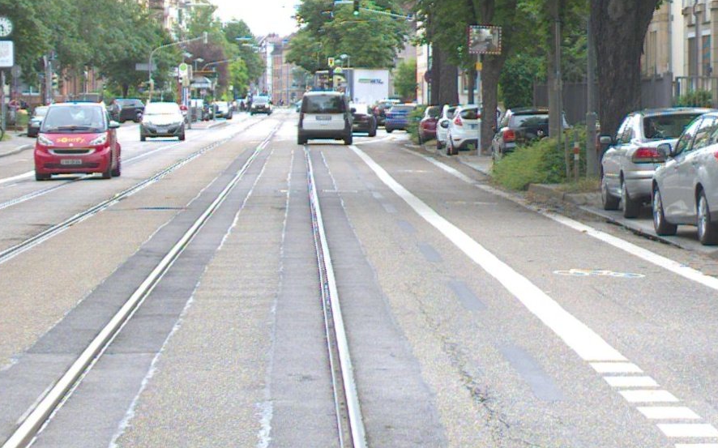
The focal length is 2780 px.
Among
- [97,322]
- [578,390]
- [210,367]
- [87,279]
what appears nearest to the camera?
[578,390]

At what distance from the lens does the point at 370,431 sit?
1264cm

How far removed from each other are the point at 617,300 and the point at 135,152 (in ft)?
113

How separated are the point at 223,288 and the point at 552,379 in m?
7.19

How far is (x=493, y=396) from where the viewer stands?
46.1 feet

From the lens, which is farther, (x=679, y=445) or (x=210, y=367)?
(x=210, y=367)

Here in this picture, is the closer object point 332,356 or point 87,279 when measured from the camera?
point 332,356

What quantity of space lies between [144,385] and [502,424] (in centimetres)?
249

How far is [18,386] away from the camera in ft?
47.3

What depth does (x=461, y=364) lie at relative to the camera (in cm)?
1562

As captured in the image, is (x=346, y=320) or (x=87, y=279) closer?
(x=346, y=320)

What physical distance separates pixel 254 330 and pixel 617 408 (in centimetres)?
485

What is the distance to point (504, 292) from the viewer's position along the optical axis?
2097 cm

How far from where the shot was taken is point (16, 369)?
15.4 metres

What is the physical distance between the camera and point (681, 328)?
721 inches

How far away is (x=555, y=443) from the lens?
40.1ft

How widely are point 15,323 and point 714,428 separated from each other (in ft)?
22.2

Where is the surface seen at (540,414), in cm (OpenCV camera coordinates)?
(86, 90, 1319)

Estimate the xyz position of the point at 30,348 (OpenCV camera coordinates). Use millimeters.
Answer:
(-1952, 737, 16638)

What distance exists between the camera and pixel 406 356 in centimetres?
1616

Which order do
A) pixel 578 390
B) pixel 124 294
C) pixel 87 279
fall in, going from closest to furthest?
pixel 578 390 → pixel 124 294 → pixel 87 279

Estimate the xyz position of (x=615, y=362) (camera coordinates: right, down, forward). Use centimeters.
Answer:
(146, 78, 1576)

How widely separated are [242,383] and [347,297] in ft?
20.5
